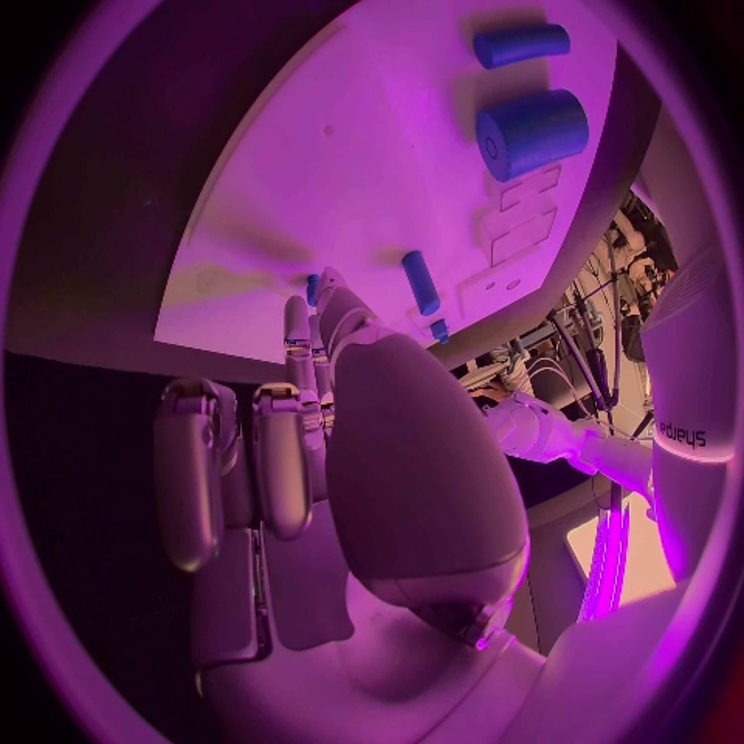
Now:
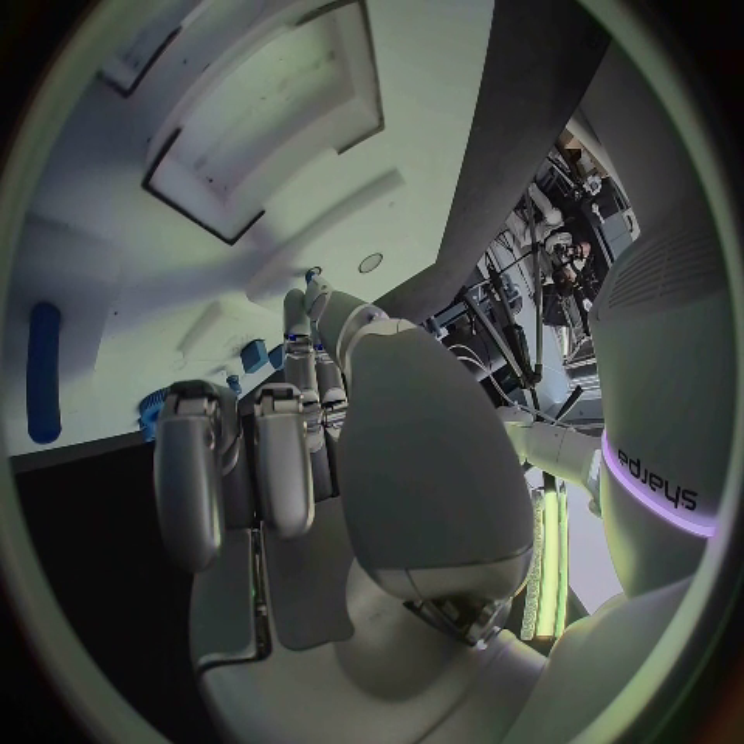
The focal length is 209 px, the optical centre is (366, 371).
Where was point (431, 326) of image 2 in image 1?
[516, 347]
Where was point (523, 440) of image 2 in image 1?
[597, 452]
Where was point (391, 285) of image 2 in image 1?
[512, 301]
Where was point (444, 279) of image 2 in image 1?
[541, 301]
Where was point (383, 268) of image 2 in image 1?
[514, 290]
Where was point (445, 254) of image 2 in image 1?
[549, 279]
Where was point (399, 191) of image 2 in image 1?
[535, 250]
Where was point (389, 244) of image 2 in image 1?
[523, 276]
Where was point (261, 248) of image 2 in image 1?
[478, 270]
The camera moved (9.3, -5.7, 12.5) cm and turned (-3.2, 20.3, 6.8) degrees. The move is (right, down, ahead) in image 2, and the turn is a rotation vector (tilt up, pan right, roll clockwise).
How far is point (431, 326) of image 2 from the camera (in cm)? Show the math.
In image 1: (516, 347)
Lens distortion: too large to triangulate
Depth by eye ≈ 127.5 cm
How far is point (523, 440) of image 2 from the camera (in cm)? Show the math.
In image 1: (597, 452)
Lens distortion: too large to triangulate
Depth by eye ≈ 42.4 cm
